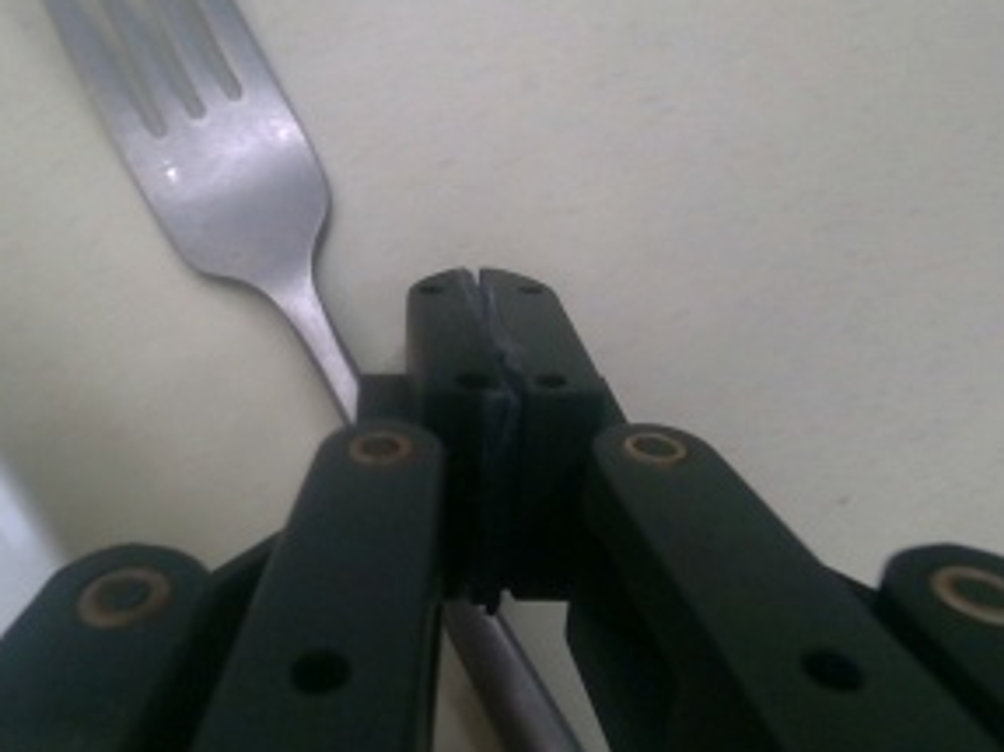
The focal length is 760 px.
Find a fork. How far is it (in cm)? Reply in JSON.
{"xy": [162, 50], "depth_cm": 10.4}
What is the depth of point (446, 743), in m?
0.105
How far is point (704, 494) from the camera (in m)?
0.073
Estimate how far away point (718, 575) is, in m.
0.063
